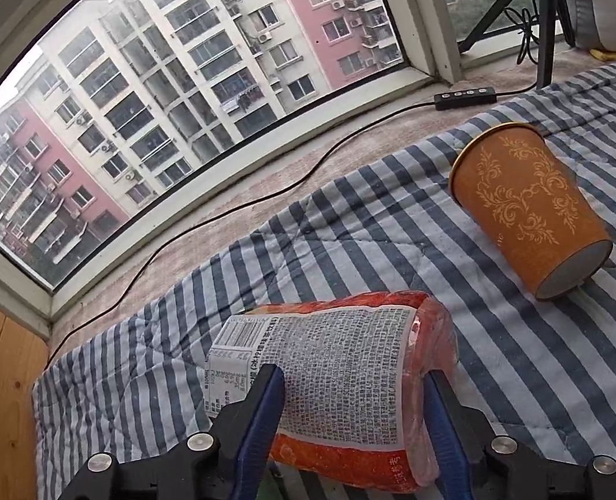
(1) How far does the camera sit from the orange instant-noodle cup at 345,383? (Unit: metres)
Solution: Its depth is about 0.106 m.
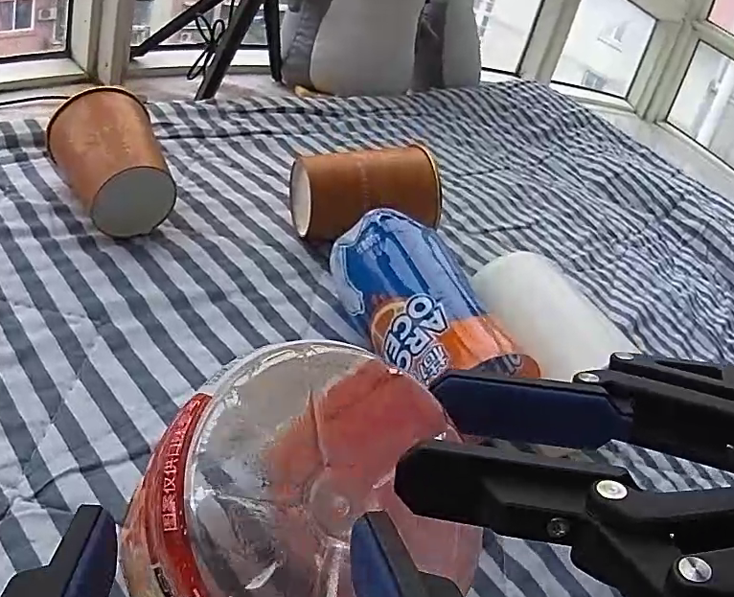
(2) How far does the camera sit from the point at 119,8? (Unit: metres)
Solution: Its depth is about 0.523 m.
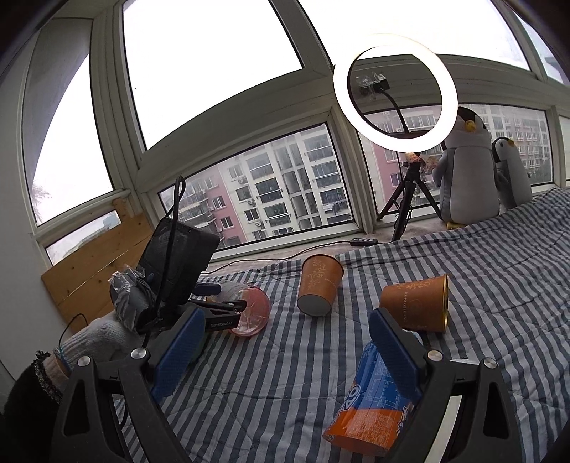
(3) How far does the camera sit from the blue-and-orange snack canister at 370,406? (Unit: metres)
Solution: Its depth is about 0.127 m.
